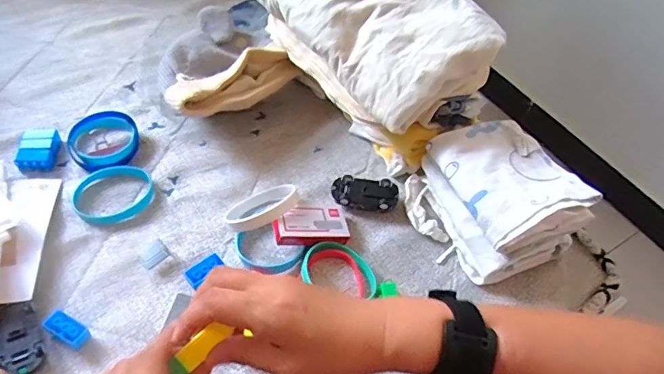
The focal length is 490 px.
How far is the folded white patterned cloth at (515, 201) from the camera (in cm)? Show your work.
Edges: (427, 143), (559, 254)
Actual span ~ 16.0 cm
Apparent span = sqrt((559 - 427)**2 + (254 - 143)**2) = 172 px
Distance from the camera = focal length * actual span / apparent span = 490 * 16.0 / 172 = 45.6 cm
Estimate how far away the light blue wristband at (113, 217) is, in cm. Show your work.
Edges: (72, 195), (154, 195)
Actual span ~ 7.9 cm
Apparent span = 154 - 72 = 82 px
Distance from the camera = focal length * actual span / apparent span = 490 * 7.9 / 82 = 47.2 cm
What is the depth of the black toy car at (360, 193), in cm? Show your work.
Edges: (330, 189), (398, 196)
Actual span ~ 6.9 cm
Apparent span = sqrt((398 - 330)**2 + (196 - 189)**2) = 68 px
Distance from the camera = focal length * actual span / apparent span = 490 * 6.9 / 68 = 49.7 cm
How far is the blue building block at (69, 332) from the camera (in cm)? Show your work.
Edges: (47, 317), (86, 342)
Actual span ~ 3.6 cm
Apparent span = sqrt((86 - 47)**2 + (342 - 317)**2) = 46 px
Distance from the camera = focal length * actual span / apparent span = 490 * 3.6 / 46 = 38.3 cm
